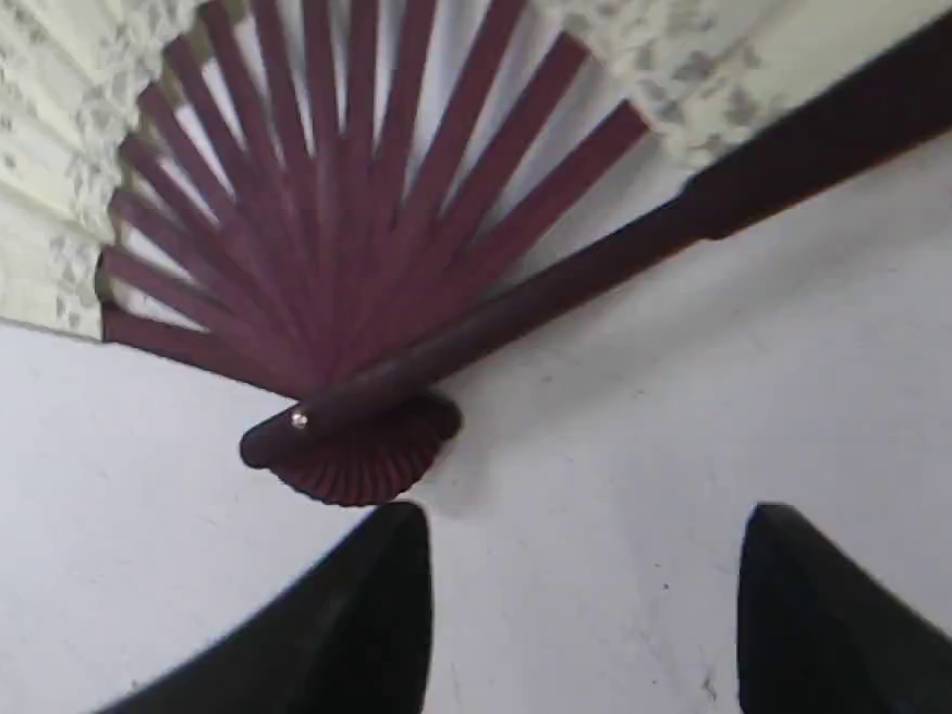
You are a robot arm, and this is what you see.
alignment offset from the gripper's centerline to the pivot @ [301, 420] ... Left: 6.5 centimeters, then down: 2.8 centimeters
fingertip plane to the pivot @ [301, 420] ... 10.8 centimeters
